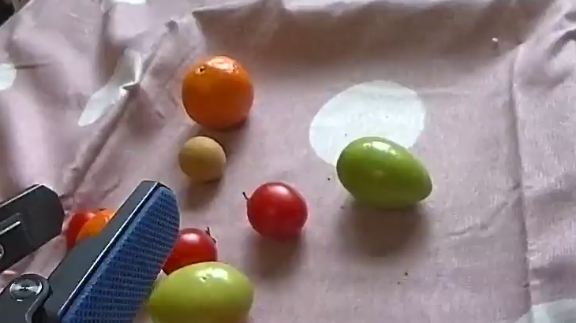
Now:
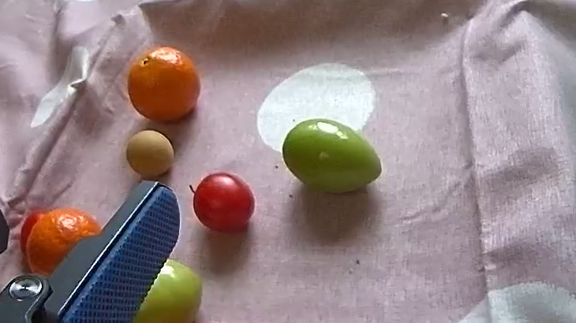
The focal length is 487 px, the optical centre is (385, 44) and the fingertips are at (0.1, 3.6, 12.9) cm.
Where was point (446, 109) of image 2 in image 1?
[495, 131]
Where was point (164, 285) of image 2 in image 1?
[215, 287]
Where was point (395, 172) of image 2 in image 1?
[444, 190]
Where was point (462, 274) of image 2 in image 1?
[507, 289]
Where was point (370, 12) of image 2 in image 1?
[422, 33]
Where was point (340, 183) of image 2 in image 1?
[393, 200]
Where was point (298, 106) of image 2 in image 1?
[350, 121]
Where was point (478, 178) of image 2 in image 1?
[525, 198]
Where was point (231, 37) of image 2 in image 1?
[284, 49]
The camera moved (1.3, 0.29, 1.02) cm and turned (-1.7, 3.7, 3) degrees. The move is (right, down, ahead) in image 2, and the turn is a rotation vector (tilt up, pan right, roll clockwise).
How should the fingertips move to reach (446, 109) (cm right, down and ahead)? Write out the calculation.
In image 1: (495, 131)
Lens distortion: too large to triangulate
Estimated depth ≈ 24.8 cm
Right of the camera = (x - centre x) × depth / focal length = (446 - 385) × 24.8 / 487 = 3.1 cm
Down from the camera = (y - centre y) × depth / focal length = (109 - 44) × 24.8 / 487 = 3.3 cm
Offset = (right, down, depth) - fingertips = (3.1, 3.3, 24.8) - (0.1, 3.6, 12.9) = (3.0, -0.3, 11.9) cm
Is that point where the fingertips would close? no
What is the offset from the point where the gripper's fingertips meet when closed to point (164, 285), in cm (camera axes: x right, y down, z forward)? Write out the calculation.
In image 1: (215, 287)
Lens distortion: too large to triangulate
Estimated depth ≈ 15.9 cm
Right of the camera ≈ -8.6 cm
Down from the camera ≈ 9.4 cm
Offset = (right, down, depth) - fingertips = (-8.6, 9.4, 15.9) - (0.1, 3.6, 12.9) = (-8.7, 5.8, 3.0) cm
Is that point where the fingertips would close? no
